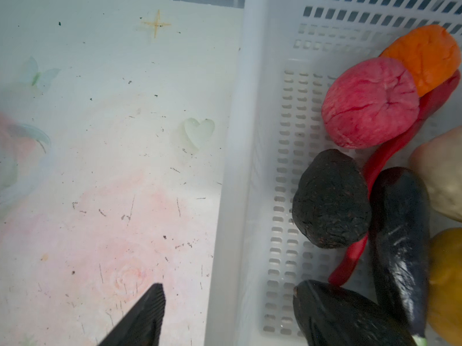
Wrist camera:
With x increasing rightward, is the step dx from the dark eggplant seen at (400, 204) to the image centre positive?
no

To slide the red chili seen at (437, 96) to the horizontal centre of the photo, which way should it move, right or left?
left

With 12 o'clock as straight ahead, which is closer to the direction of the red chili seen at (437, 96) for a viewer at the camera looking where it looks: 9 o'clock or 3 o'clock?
3 o'clock

